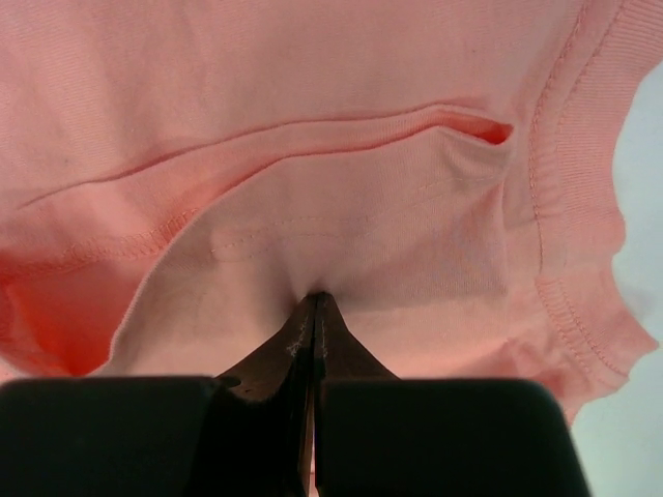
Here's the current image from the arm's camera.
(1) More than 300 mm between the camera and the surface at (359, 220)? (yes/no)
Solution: No.
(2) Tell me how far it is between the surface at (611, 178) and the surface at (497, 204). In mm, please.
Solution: About 40 mm.
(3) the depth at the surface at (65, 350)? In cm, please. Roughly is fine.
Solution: Looks like 14 cm.
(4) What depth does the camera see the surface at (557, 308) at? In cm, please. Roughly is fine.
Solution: Maybe 16 cm.
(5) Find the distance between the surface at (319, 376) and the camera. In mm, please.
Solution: 80 mm or so.
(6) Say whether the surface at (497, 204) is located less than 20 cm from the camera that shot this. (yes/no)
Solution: Yes.
